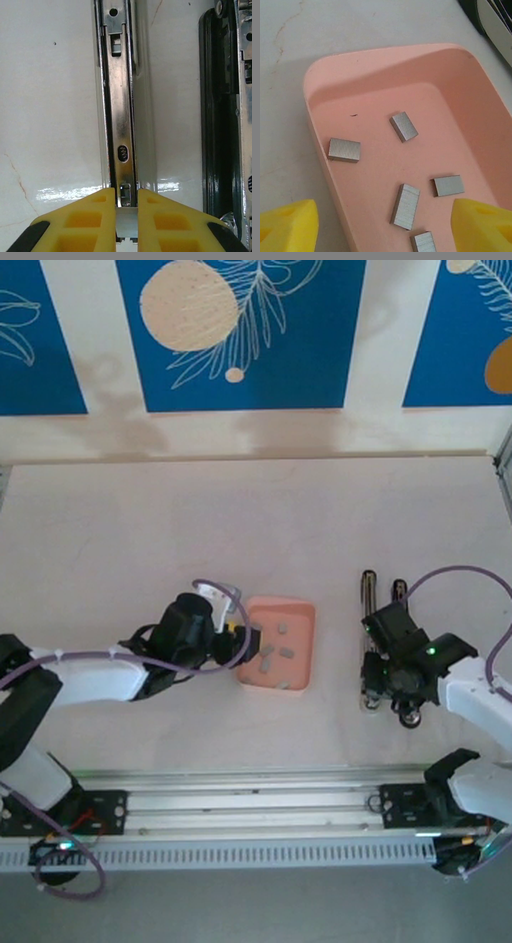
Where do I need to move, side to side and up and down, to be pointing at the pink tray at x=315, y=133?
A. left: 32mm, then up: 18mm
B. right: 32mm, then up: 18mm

A. left: 32mm, then up: 18mm

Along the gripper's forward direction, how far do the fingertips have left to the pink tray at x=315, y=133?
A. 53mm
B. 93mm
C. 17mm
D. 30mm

D. 30mm

